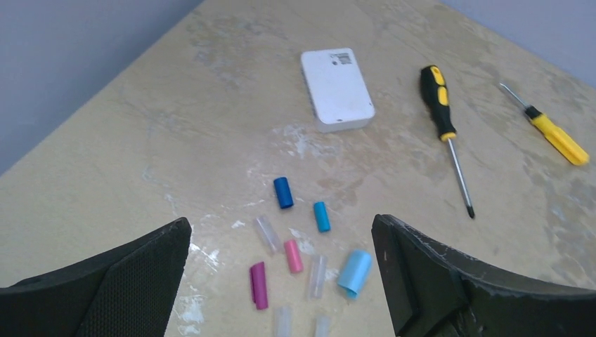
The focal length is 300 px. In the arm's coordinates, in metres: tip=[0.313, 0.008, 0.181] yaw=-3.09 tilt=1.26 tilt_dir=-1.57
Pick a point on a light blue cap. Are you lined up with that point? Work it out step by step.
Light blue cap: at (354, 273)
Going straight down, the gripper lands at: (268, 261)
Gap right in the picture ≈ 0.082 m
Gap up in the picture ≈ -0.011 m
Picture right, in the arm's axes = (cos(yaw), sin(yaw)) = (cos(-3.09), sin(-3.09)) = (-0.999, -0.052)
Picture up, in the arm's axes = (-sin(yaw), cos(yaw)) = (0.052, -0.999)
Move = gap right × picture right + gap up × picture up = 0.082 × (-0.999, -0.052) + (-0.011) × (0.052, -0.999) = (-0.082, 0.007) m
Goal = tip + move = (0.313, 0.008) + (-0.082, 0.007) = (0.231, 0.015) m
Length of the move = √((-0.082)² + 0.007²) = 0.082 m
Lined up (within 0.02 m)? 0.082 ≥ 0.02, so no
